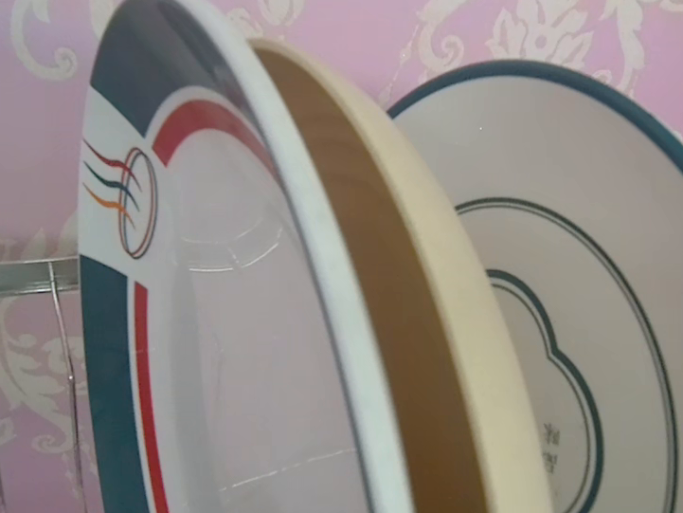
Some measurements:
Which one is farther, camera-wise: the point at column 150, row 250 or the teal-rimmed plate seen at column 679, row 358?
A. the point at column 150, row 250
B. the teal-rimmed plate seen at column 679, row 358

A.

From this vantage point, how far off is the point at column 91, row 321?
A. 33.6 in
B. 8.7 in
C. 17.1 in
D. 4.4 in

B.

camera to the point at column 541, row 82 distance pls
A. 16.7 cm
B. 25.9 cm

A.

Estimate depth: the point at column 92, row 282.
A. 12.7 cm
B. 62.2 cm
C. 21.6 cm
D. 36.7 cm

C.

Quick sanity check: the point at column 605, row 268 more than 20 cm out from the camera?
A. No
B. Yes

A.

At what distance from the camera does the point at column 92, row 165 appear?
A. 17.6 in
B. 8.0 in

B.

